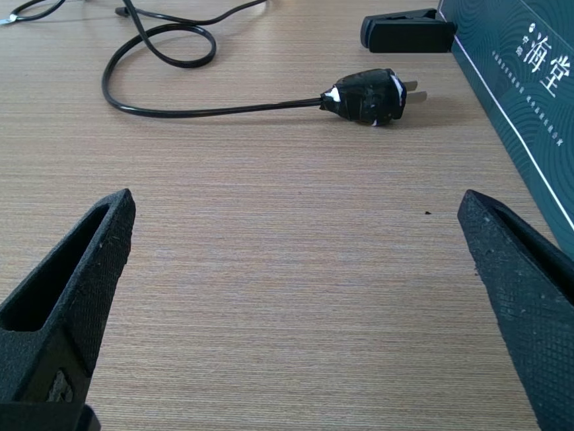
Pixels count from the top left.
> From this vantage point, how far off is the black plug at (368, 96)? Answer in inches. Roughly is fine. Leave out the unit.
9
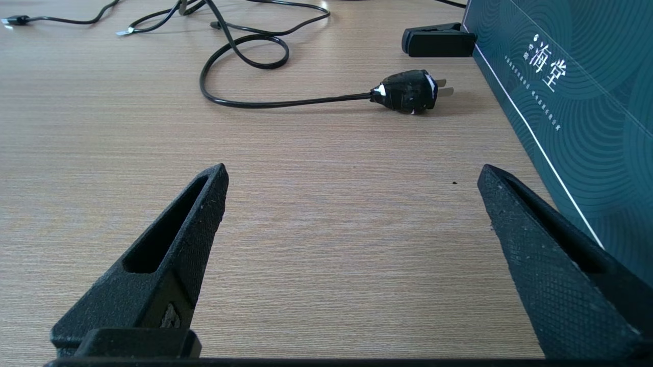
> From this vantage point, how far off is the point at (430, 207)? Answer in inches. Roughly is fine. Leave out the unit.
7
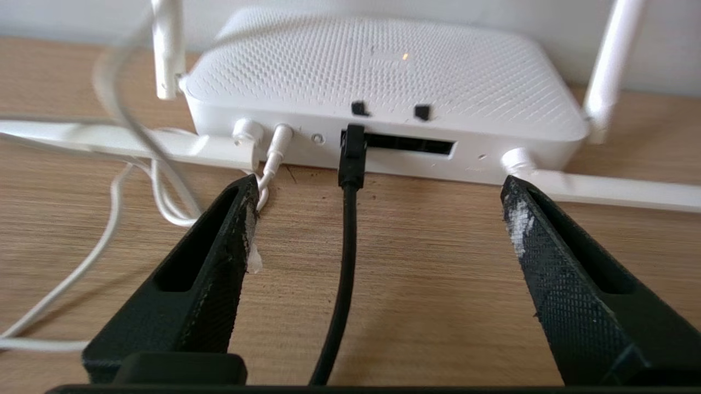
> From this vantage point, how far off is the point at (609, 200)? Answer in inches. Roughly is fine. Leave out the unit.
7
